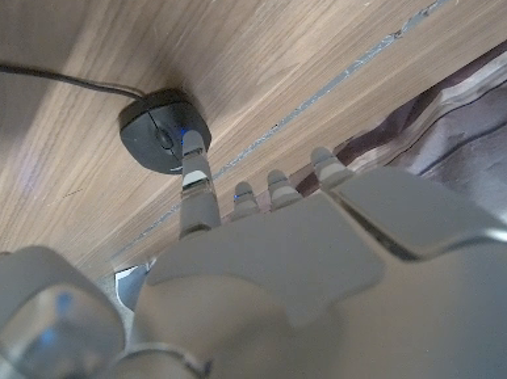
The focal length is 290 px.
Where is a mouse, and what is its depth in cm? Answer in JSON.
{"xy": [158, 118], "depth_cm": 19.3}
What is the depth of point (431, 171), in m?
0.449
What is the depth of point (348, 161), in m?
0.527
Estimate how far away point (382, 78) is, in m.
0.339
